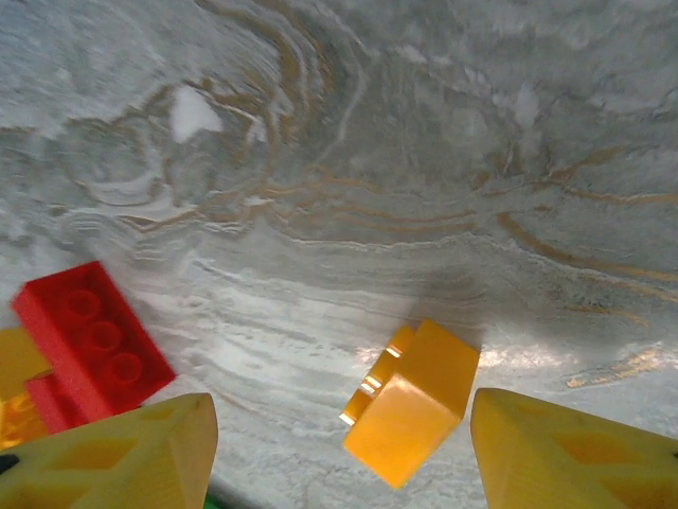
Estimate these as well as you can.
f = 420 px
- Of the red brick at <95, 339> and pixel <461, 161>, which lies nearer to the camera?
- Pixel <461, 161>.
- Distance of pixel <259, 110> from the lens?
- 129 mm.
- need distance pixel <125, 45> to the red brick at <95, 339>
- 112 mm.
